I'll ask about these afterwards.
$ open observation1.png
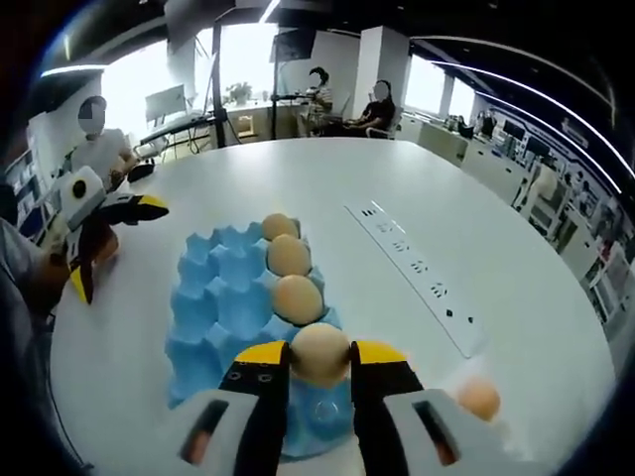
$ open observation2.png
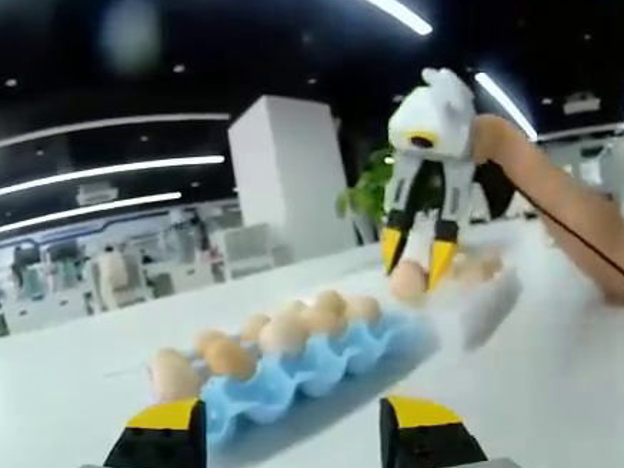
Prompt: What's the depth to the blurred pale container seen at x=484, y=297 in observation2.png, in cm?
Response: 29.7 cm

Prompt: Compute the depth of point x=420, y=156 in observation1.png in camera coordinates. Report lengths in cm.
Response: 67.0 cm

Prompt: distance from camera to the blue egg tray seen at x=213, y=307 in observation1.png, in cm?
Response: 15.9 cm

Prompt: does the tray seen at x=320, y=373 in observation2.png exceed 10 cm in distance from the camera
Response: Yes

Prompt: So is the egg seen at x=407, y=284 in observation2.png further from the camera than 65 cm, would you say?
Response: No

